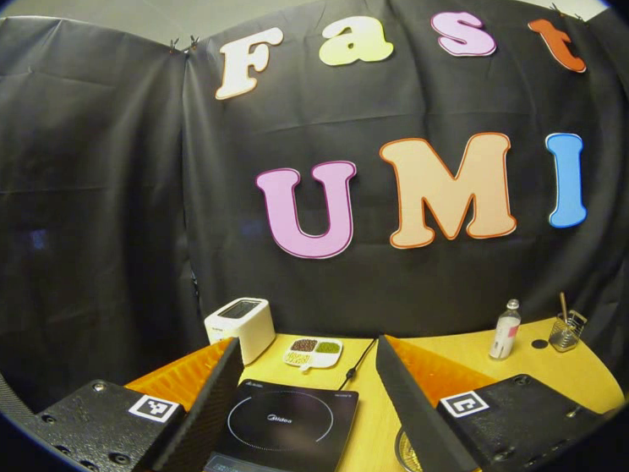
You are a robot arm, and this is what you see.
Tell me: the spot at (199,101) or the spot at (359,81), which is nearer the camera? the spot at (359,81)
which one closer to camera, the small white divided dish at (314,351) or the spot at (404,401)? the spot at (404,401)
i need the depth for the white toaster at (241,326)
I need it in m. roughly 0.647 m
quick q: the spot at (411,354) farther from cam than the spot at (522,167)? Return a boolean. false
